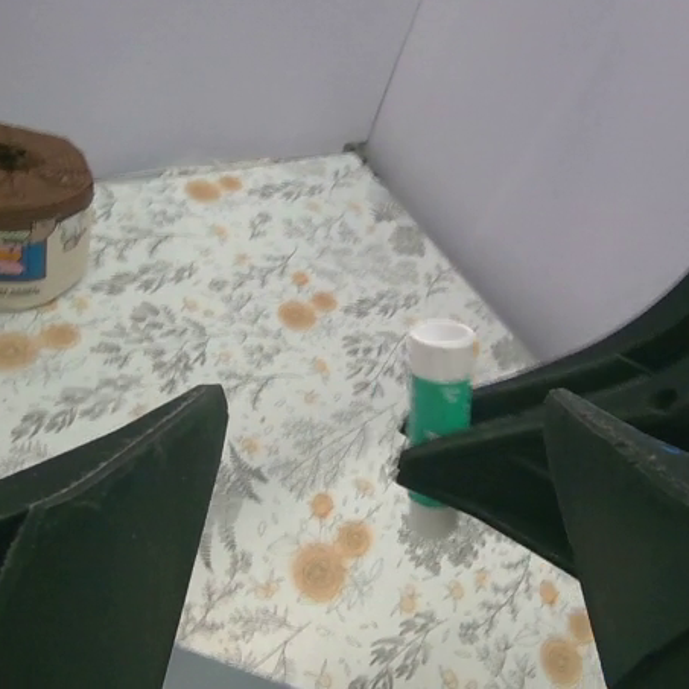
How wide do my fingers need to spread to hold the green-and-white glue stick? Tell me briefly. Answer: Around 1.8cm across.
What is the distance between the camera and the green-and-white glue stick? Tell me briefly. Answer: I'd say 17.4cm.
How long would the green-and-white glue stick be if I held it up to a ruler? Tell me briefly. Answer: It's about 3.6cm long.
